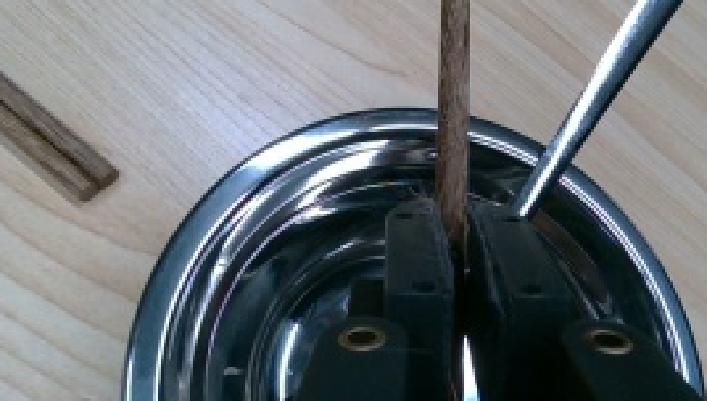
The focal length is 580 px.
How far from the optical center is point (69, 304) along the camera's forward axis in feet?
0.56

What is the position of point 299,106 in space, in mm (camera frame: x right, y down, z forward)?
(-19, -33, 209)

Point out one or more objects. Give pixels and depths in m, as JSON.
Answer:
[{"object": "bowl", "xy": [230, 273], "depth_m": 0.137}, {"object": "spoon", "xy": [618, 56], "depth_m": 0.146}]

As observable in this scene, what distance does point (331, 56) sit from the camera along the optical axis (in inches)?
8.66

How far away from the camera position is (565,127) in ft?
0.50

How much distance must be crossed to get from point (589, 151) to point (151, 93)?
6.47 inches

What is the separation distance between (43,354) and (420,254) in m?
0.13

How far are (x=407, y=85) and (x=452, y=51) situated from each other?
0.346ft

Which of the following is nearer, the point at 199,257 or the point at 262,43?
the point at 199,257

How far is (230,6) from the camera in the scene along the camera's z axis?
0.22 metres

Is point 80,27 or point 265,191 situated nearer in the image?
point 265,191

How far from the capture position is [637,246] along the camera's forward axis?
0.491 ft

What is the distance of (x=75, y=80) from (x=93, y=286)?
70mm

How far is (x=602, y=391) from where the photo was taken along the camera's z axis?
5.9cm

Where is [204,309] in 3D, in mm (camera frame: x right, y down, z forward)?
(-33, 25, 130)

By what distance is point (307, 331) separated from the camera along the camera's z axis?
16.5cm

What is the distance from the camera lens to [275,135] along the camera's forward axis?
0.20m

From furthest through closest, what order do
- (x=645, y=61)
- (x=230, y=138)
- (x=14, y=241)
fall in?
(x=645, y=61), (x=230, y=138), (x=14, y=241)
